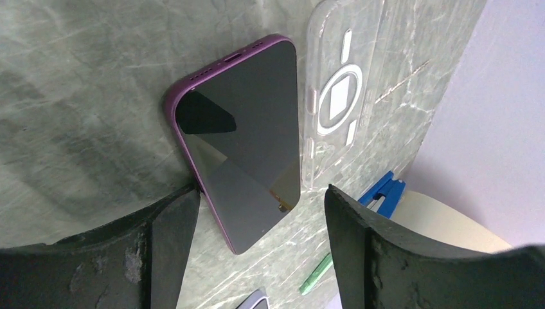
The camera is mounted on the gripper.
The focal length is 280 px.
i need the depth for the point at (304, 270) 42.3 cm
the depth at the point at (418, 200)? 48.6 cm
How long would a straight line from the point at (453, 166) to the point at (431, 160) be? 3.8 cm
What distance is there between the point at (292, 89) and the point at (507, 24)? 35.5 cm
